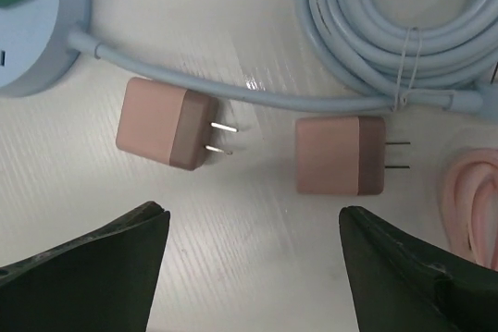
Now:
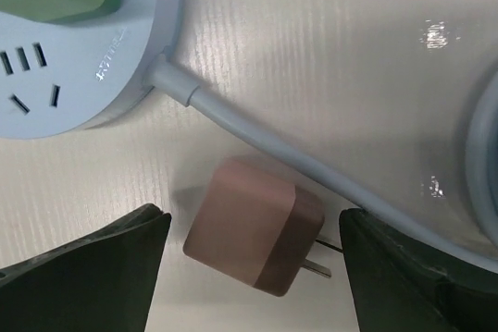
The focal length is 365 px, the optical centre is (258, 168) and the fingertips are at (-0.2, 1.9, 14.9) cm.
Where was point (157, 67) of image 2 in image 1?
[71, 33]
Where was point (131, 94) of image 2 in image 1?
[60, 57]
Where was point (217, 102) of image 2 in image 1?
[119, 51]
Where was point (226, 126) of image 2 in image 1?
[127, 65]
